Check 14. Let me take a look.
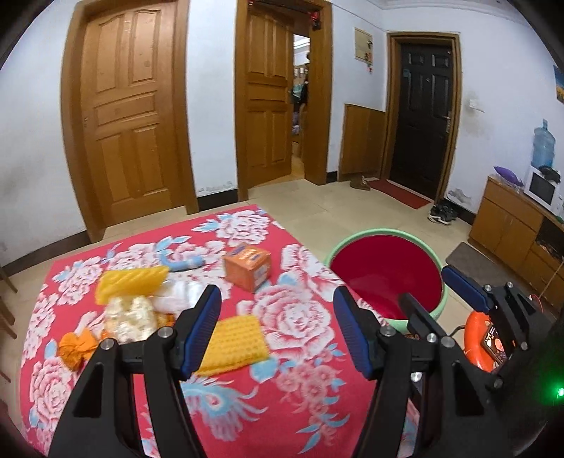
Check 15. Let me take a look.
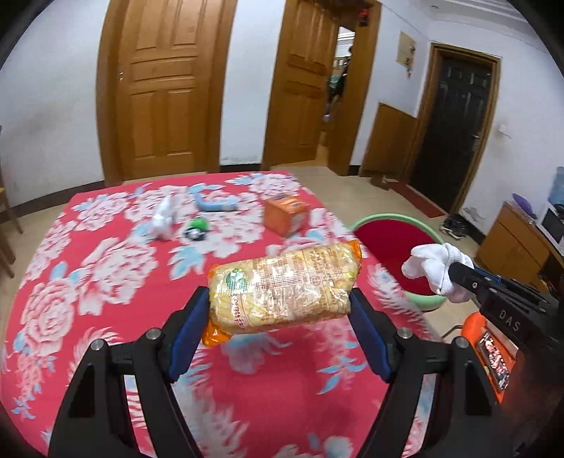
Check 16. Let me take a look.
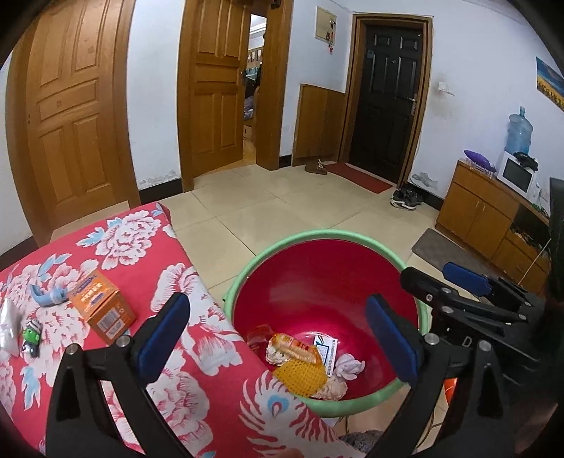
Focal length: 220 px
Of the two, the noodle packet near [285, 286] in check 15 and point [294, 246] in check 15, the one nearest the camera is the noodle packet near [285, 286] in check 15.
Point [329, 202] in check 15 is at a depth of one hundred sixty-four centimetres.
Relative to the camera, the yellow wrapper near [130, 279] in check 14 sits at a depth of seventeen centimetres.
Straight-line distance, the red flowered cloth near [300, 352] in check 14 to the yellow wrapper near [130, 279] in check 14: nineteen centimetres.
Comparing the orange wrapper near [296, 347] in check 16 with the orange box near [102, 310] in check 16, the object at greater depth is the orange wrapper.
